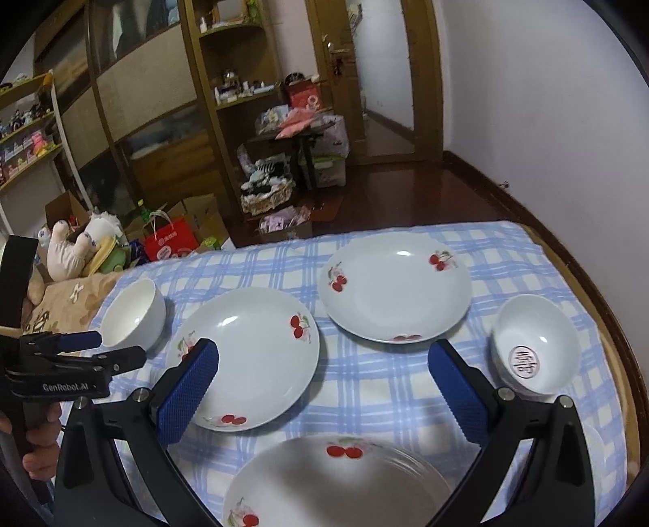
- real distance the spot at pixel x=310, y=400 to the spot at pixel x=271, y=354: 7 cm
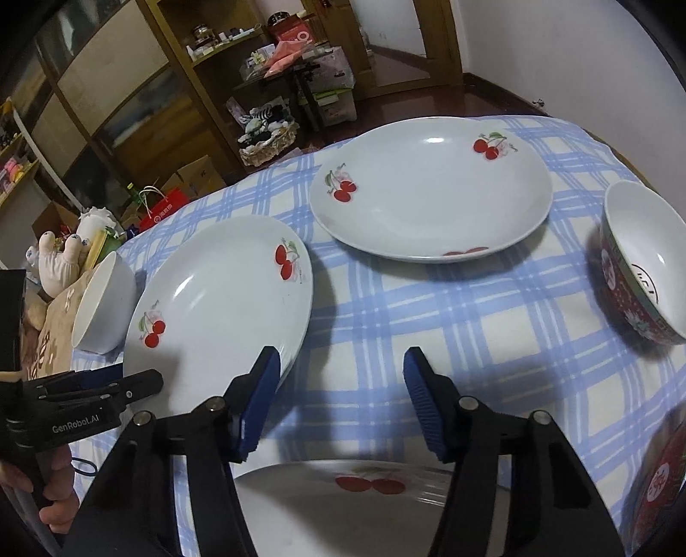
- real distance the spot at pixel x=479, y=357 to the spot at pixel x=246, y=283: 17 cm
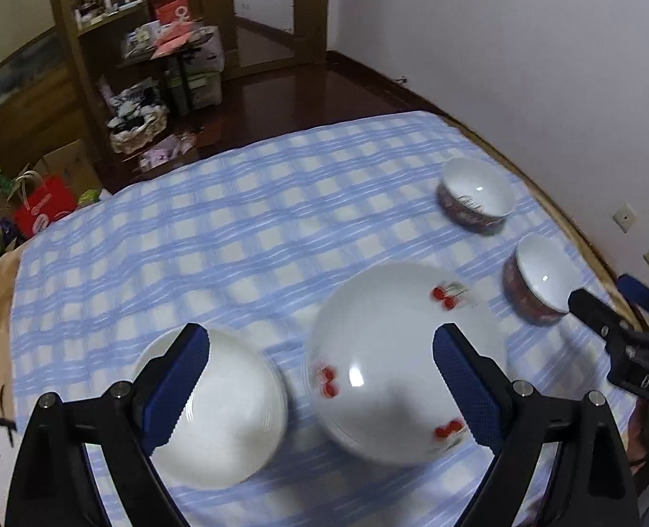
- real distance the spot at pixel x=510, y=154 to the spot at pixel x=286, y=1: 172 cm
